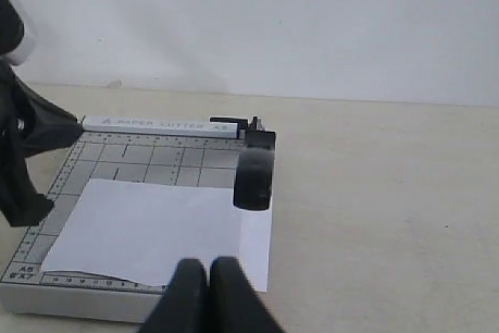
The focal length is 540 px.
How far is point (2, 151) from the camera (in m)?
0.335
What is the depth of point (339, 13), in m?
0.620
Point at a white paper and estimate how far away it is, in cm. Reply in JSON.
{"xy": [160, 230], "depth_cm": 44.3}
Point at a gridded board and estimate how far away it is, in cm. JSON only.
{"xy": [149, 164], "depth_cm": 51.9}
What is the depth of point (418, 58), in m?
0.639
